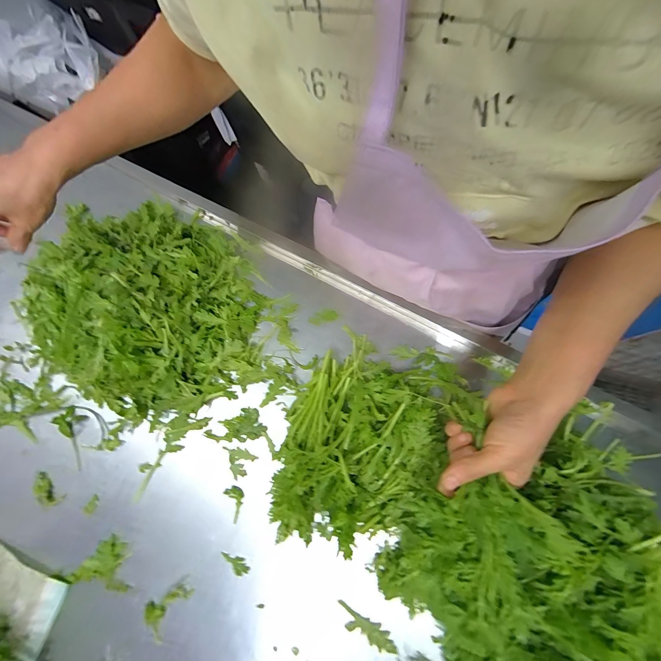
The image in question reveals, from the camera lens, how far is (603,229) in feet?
0.552

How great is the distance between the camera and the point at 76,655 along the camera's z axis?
13.91 inches

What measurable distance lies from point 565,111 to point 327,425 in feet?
1.080

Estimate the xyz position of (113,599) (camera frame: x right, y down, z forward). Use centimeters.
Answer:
(-25.8, 32.0, 36.7)

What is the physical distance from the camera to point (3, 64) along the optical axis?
84.8cm

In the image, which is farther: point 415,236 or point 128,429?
point 128,429

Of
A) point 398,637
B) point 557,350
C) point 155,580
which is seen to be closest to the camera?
point 557,350

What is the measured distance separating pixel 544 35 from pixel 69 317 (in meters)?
0.489

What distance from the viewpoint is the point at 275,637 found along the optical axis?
1.160 ft

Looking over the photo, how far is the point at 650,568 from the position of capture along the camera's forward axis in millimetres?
257

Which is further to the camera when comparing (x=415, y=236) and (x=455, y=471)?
(x=455, y=471)

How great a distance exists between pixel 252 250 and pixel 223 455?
30.3 centimetres

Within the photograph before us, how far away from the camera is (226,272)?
0.467 meters

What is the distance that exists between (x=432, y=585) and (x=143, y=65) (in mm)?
574

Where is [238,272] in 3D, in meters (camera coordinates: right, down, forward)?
(-0.140, -0.088, 0.474)

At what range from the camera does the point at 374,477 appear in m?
0.355

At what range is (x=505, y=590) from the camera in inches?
9.85

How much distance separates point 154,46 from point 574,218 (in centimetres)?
41.0

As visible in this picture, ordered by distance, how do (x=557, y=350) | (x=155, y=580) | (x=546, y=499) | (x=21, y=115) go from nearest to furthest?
(x=557, y=350) → (x=546, y=499) → (x=155, y=580) → (x=21, y=115)

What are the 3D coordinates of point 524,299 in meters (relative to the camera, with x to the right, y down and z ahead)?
(0.232, -0.036, 0.368)

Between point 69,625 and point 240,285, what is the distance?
45.8 centimetres

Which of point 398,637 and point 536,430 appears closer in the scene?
point 536,430

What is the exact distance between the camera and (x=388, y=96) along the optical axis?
0.166m
